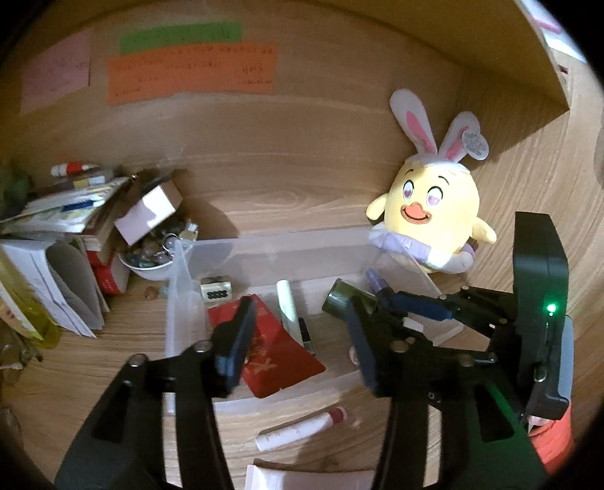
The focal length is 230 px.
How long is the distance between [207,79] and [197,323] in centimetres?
26.7

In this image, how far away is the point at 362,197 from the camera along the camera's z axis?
0.380 m

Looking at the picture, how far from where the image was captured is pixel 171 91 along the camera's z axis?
0.190 m

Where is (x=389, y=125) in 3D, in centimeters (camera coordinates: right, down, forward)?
(13.3, -18.1, 30.4)

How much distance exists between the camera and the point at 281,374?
5.49 inches

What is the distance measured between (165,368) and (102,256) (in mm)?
199

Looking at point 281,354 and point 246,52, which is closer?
point 281,354

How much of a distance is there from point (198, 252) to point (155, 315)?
0.097 meters

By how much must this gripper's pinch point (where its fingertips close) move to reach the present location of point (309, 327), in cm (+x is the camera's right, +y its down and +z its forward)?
(0.8, 5.8, 11.6)

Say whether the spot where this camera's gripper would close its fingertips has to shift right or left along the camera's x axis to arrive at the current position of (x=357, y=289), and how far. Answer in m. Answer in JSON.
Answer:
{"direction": "right", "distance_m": 0.063}

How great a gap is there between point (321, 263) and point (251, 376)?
0.577 feet

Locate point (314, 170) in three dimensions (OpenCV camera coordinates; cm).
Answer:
(1.7, -10.5, 32.2)

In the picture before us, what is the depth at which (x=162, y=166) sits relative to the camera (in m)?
0.243

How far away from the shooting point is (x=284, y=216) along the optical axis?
354 millimetres

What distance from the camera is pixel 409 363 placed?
6.7 centimetres

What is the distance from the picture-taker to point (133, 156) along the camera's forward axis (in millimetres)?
218

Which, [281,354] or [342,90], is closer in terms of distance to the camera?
[281,354]

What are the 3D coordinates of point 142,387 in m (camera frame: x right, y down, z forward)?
(-0.053, 0.048, 0.052)

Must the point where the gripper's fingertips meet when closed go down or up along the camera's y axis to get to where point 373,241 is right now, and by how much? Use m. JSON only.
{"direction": "up", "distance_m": 0.038}

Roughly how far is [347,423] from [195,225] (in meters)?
0.269

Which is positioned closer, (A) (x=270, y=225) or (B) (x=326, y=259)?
(B) (x=326, y=259)

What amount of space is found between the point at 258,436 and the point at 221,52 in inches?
14.93

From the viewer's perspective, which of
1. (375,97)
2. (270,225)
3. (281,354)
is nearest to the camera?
(281,354)

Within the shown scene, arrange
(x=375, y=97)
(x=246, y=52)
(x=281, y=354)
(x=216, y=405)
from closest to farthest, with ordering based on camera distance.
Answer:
1. (x=216, y=405)
2. (x=281, y=354)
3. (x=246, y=52)
4. (x=375, y=97)

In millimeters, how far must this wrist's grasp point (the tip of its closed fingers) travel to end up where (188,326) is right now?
123

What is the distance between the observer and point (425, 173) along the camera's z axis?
10.75 inches

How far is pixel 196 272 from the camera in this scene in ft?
0.768
